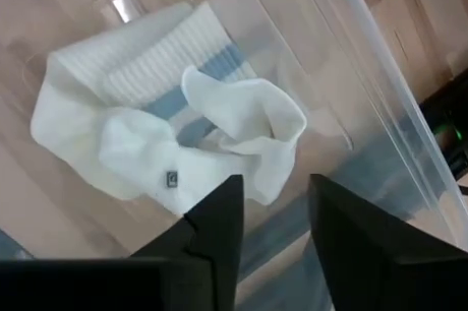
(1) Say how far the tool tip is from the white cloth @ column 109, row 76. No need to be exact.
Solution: 145 mm
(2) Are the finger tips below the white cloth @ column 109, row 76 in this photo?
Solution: yes
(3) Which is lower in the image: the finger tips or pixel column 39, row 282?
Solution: pixel column 39, row 282
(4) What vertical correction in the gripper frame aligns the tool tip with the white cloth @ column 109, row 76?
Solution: up: 20 mm
